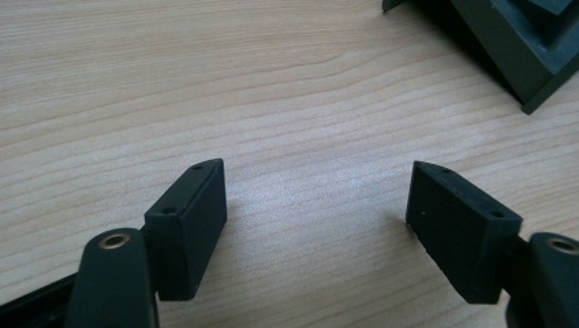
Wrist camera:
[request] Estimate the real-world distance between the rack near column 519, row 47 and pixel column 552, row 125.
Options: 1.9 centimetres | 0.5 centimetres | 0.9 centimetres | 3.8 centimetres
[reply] 3.8 centimetres
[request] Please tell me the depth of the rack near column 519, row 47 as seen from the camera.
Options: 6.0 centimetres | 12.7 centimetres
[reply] 12.7 centimetres
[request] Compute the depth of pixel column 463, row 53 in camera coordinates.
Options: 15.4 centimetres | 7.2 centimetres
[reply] 15.4 centimetres
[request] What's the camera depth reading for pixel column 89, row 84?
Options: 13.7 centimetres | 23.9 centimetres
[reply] 13.7 centimetres
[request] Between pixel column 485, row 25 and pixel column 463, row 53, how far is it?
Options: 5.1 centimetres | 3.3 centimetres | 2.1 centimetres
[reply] 2.1 centimetres
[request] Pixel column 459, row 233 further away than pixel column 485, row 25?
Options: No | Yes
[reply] No
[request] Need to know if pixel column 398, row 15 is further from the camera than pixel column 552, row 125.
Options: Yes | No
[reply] Yes
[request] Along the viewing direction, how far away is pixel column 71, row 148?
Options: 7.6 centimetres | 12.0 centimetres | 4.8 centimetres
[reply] 12.0 centimetres
